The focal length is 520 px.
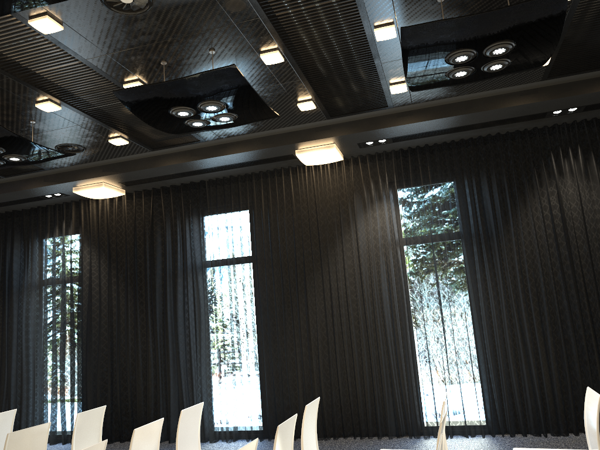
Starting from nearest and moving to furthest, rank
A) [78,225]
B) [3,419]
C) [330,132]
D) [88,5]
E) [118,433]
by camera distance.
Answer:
[88,5], [3,419], [330,132], [118,433], [78,225]

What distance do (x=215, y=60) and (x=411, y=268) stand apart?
3.46 meters

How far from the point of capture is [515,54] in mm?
3823

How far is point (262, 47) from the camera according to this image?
4226 millimetres

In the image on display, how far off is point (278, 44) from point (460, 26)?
4.76 ft

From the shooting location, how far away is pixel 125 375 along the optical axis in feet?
23.5

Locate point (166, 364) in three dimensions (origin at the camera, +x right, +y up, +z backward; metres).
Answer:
(-1.78, -1.85, -6.92)

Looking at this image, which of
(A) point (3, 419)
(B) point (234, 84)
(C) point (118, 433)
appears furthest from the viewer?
(C) point (118, 433)

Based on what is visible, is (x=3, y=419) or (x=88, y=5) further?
(x=3, y=419)

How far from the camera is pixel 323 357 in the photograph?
642 centimetres

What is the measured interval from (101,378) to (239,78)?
5.10 m

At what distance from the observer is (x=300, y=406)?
6.35m

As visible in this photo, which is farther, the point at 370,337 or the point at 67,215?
the point at 67,215

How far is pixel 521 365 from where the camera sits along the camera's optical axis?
582 cm

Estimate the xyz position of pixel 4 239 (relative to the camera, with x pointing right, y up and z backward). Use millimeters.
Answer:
(-4539, -221, -7994)

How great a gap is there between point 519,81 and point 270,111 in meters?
2.63

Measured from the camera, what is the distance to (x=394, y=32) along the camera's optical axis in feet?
13.4

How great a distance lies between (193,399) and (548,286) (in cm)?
458

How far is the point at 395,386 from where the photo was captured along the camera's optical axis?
6.13 m

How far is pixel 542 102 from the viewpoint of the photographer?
215 inches

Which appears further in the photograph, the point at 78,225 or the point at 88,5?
the point at 78,225

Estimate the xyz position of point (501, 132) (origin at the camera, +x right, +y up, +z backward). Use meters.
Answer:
(2.46, 1.13, -6.35)

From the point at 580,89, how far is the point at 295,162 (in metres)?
3.37
